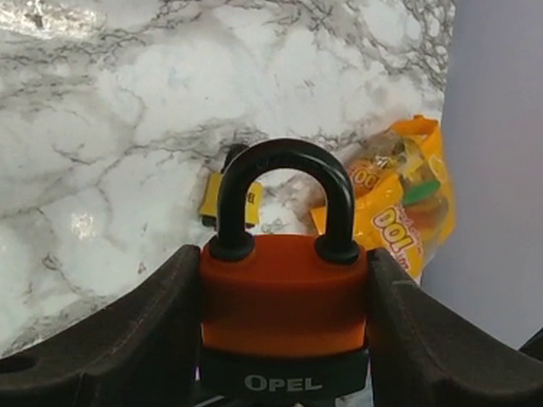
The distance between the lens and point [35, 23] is 339 mm.
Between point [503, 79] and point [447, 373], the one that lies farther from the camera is point [503, 79].
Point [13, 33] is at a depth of 332 mm.
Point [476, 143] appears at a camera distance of 705 mm.
